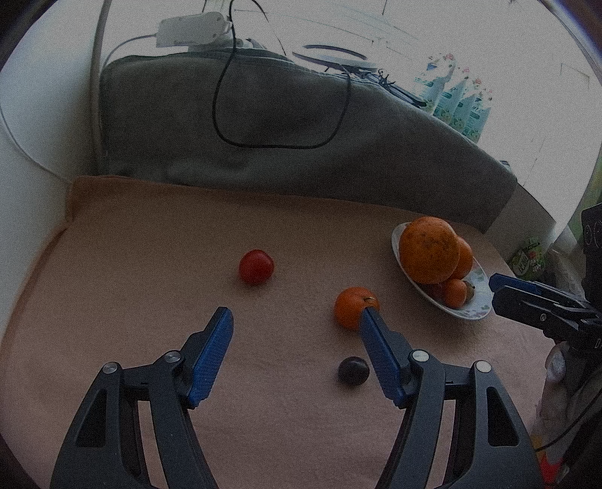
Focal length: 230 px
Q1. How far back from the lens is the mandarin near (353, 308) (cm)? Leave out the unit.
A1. 18.6

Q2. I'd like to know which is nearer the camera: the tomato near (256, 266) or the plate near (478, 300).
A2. tomato

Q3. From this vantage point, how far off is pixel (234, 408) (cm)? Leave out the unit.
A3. 12.6

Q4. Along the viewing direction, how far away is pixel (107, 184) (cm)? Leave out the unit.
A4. 22.1

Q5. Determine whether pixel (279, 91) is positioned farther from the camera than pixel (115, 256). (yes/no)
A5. yes

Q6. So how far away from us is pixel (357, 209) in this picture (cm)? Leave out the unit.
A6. 33.9

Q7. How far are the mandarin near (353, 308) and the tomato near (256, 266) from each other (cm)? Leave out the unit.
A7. 9.2

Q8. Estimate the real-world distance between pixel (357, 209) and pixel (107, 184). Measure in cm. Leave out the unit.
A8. 36.4

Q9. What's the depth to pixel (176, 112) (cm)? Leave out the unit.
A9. 22.3

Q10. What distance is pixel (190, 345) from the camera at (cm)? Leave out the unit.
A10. 8.0

